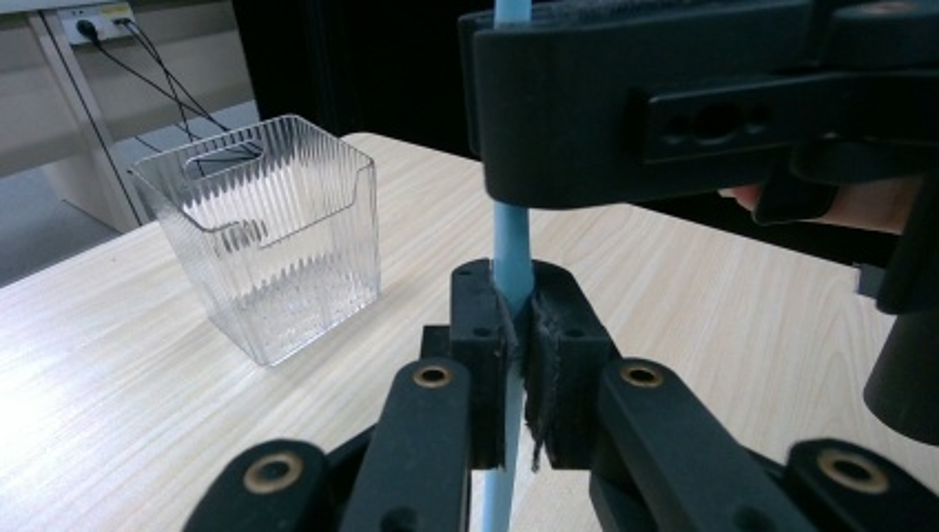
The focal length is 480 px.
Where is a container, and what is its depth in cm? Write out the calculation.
Position in the image: (260, 193)
Edge pixels: (231, 132), (338, 324)
Size in the image = √((338 − 231)² + (324 − 132)²) = 220 px
Real size ≈ 14.2 cm
Distance from the camera = focal length × real size ÷ size in the image = 480 × 14.2 ÷ 220 = 31.0 cm
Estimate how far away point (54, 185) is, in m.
1.645
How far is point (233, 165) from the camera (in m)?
0.315
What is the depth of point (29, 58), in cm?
111.7
